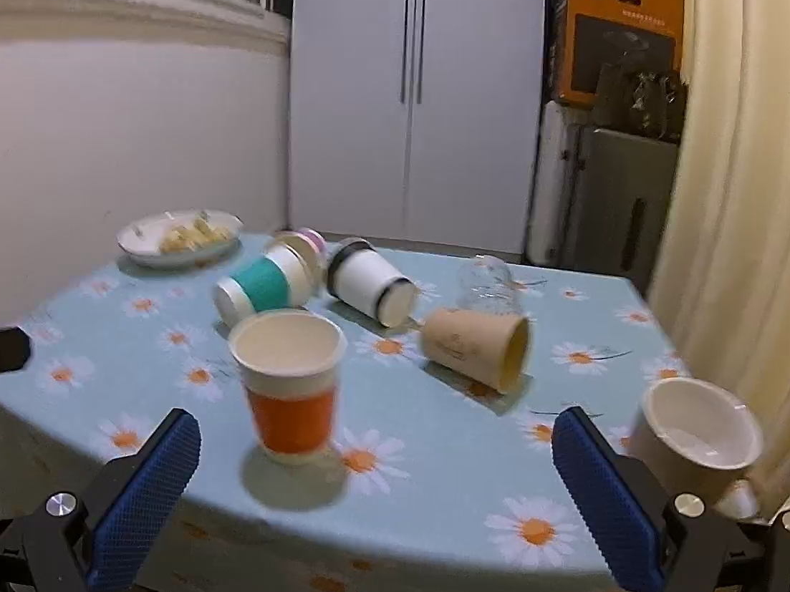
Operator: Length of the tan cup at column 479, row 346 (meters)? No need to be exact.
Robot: 0.10 meters
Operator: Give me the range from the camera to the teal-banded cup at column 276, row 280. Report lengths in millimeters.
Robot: 451 millimeters
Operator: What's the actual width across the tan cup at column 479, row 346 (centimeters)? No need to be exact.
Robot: 6 centimeters
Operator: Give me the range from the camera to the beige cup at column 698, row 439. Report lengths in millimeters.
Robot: 267 millimeters
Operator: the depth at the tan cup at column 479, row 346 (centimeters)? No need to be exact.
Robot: 36 centimeters
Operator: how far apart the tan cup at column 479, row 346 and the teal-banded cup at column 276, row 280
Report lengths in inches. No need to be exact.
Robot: 9 inches
